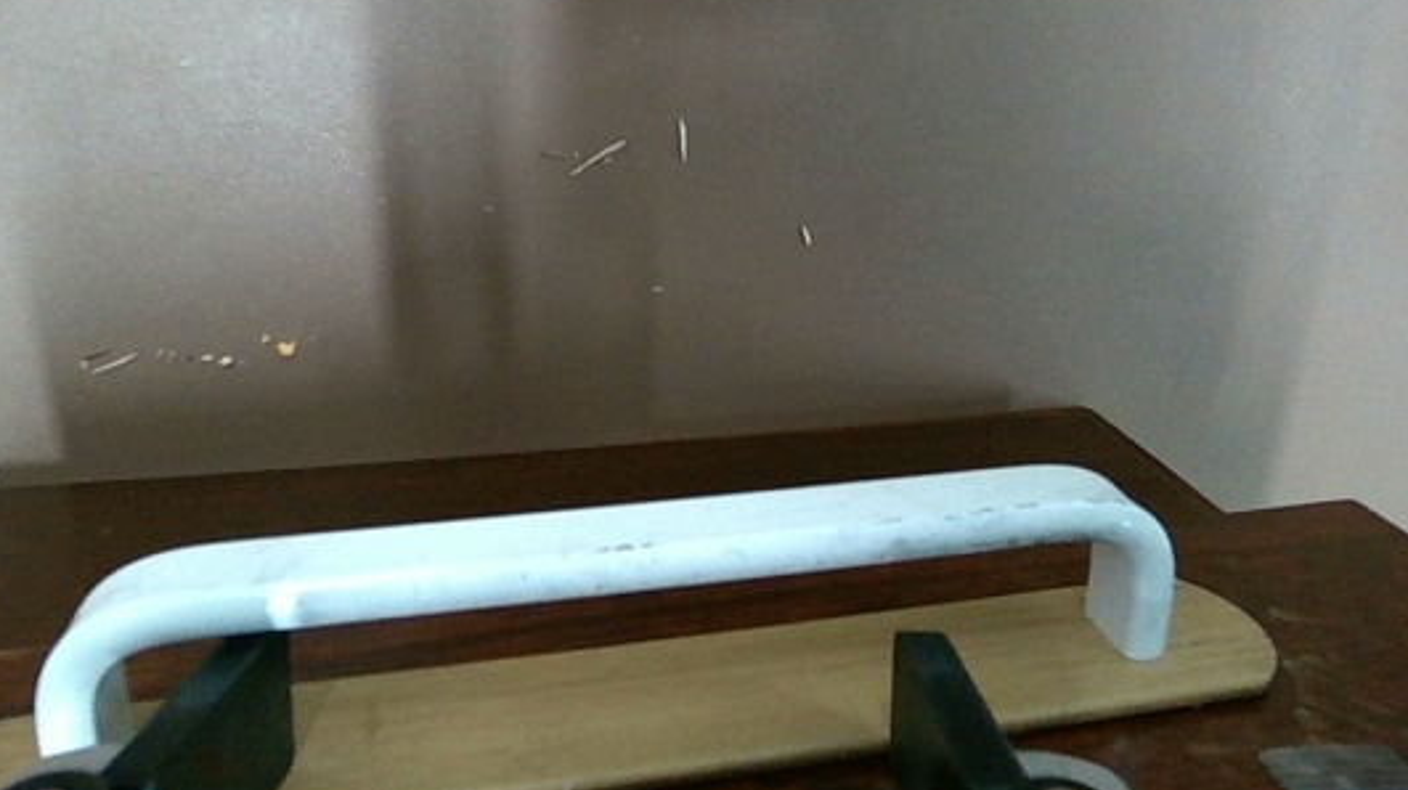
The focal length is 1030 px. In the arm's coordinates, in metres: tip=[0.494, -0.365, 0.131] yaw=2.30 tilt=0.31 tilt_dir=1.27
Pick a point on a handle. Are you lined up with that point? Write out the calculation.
Handle: at (521, 560)
Where the gripper would land: (537, 320)
Gap right in the picture ≈ -0.010 m
Gap up in the picture ≈ 0.028 m (as if seen from straight overhead; perspective puts the point's pixel below the landing spot)
Picture right, in the arm's axes = (cos(yaw), sin(yaw)) = (cos(2.30), sin(2.30)) = (-0.666, 0.746)
Picture up, in the arm's axes = (-sin(yaw), cos(yaw)) = (-0.746, -0.666)
Move = gap right * picture right + gap up * picture up = -0.010 * (-0.666, 0.746) + 0.028 * (-0.746, -0.666) = (-0.014, -0.026) m
Goal = tip + move = (0.494, -0.365) + (-0.014, -0.026) = (0.480, -0.391) m
Distance to move = sqrt((-0.014)^2 + (-0.026)^2) = 0.030 m
Lined up (within 0.02 m)? 0.030 >= 0.02, so no
